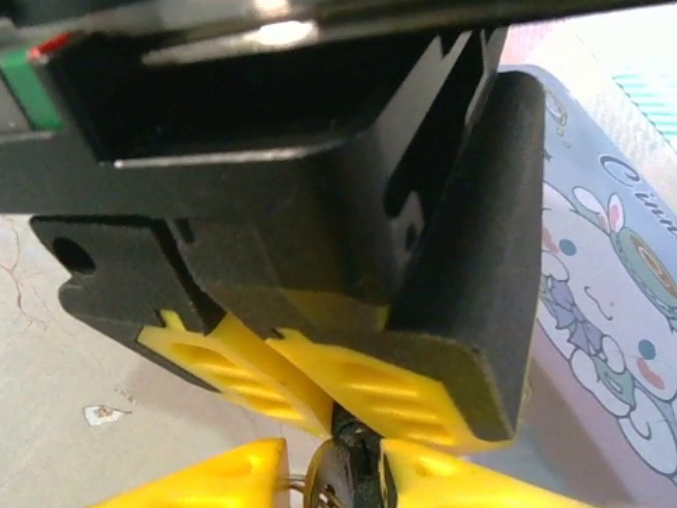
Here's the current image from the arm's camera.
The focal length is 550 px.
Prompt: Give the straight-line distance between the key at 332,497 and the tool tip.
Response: roughly 0.6 centimeters

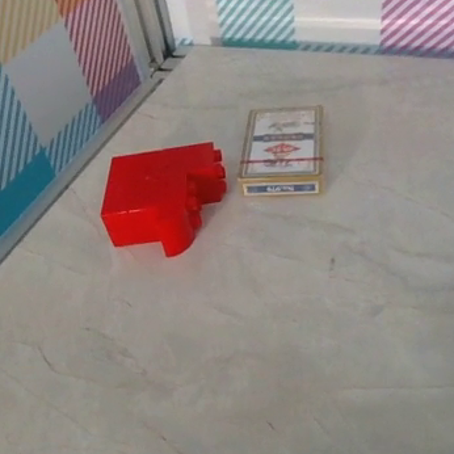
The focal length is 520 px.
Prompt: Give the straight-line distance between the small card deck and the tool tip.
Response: roughly 30.1 centimeters

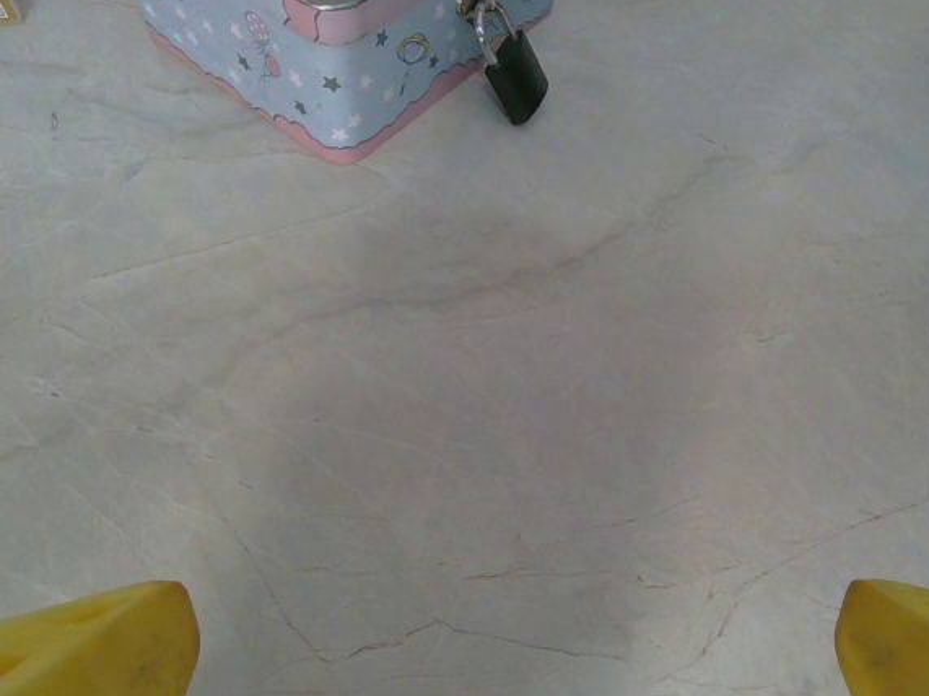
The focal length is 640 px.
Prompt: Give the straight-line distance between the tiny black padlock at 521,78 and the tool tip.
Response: roughly 25.8 centimeters

